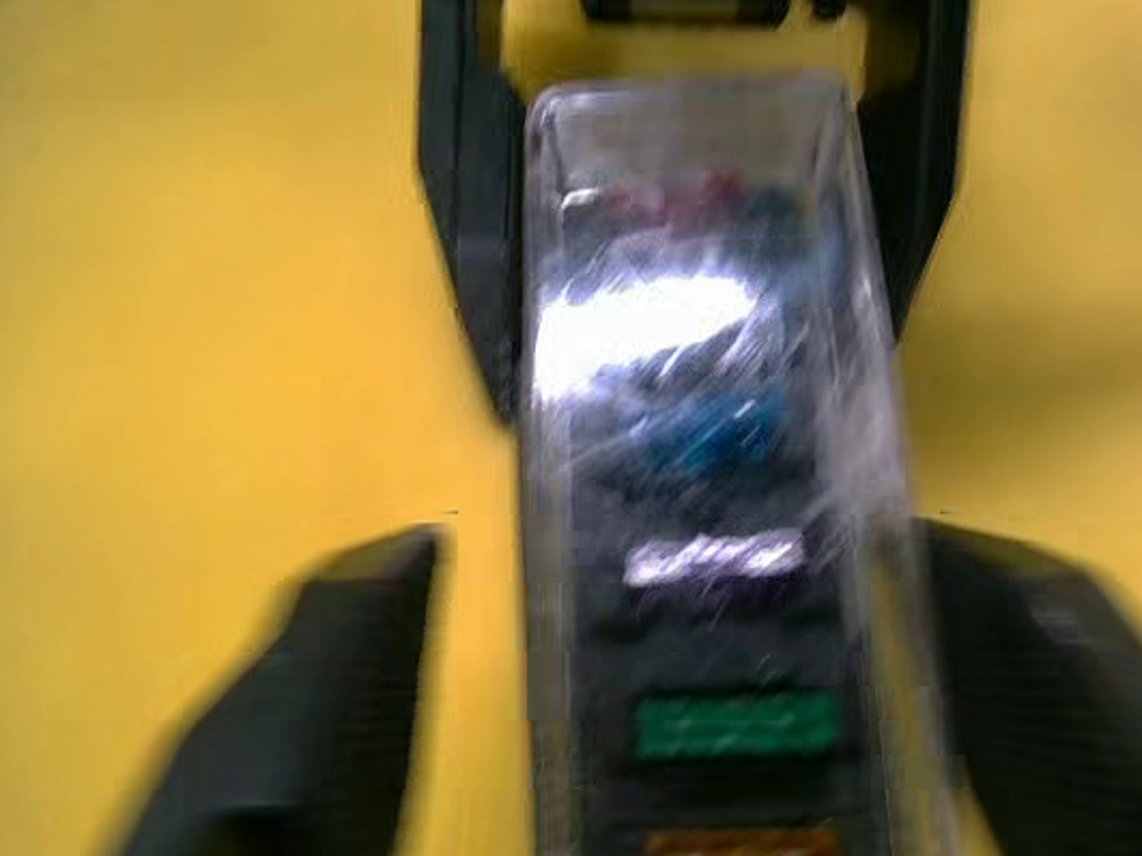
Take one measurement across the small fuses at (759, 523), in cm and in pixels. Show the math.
Physical size ≈ 4.4 cm
Edge pixels: (526, 534), (908, 517)
Apparent size = sqrt((908 - 526)^2 + (534 - 517)^2) = 382 px
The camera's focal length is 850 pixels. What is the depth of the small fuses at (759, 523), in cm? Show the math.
Distance from the camera = focal length * physical size / apparent size = 850 * 4.4 / 382 = 9.8 cm
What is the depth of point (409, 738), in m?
0.091
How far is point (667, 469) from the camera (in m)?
0.104
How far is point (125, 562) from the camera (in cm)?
12.9
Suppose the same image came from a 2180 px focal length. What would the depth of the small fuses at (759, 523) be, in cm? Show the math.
Distance from the camera = focal length * physical size / apparent size = 2180 * 4.4 / 382 = 25.1 cm
